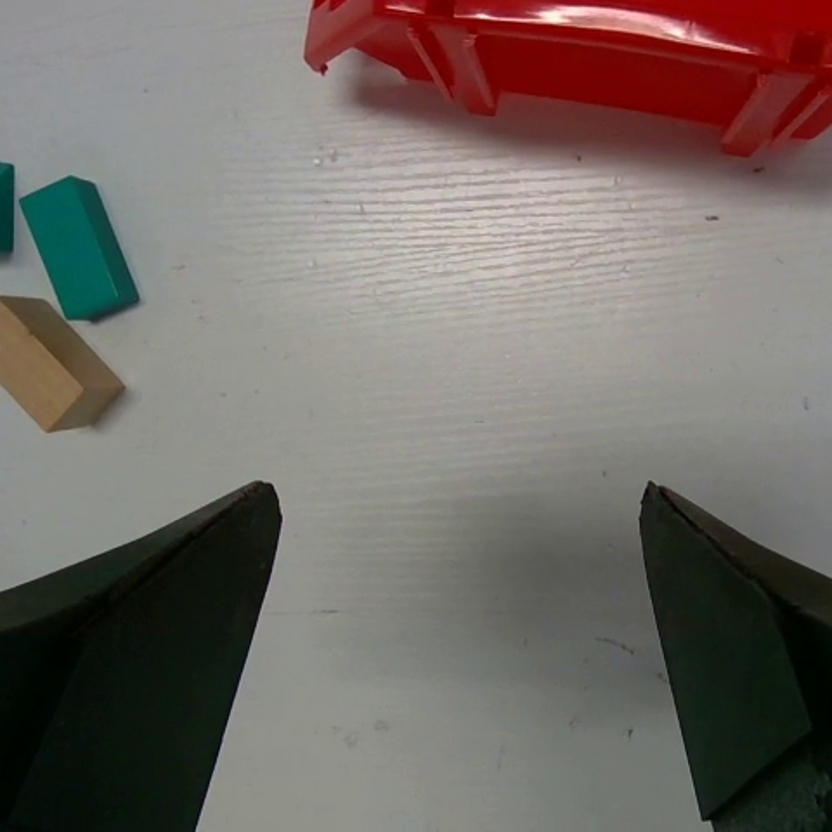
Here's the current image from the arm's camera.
With x growing to the right, is centre_x minus the teal block @ (65, 212)'s x greater than zero? yes
Pushing it toward the image centre, which direction does the tan-brown block @ (19, 337) go: left or right? right
